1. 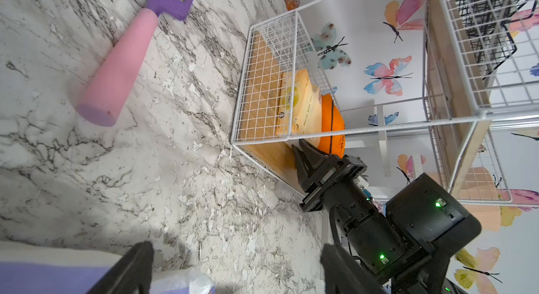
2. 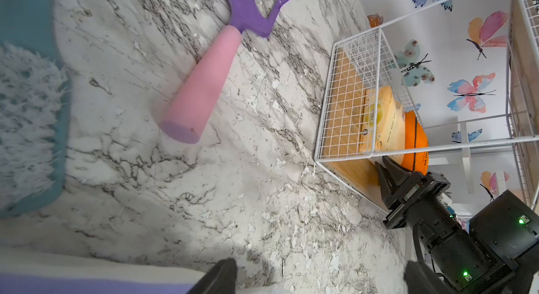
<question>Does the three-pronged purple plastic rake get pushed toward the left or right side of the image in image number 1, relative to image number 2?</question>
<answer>Left.</answer>
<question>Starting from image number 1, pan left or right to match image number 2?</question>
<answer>Left.</answer>
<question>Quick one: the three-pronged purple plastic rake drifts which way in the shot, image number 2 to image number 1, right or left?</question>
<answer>Left.</answer>
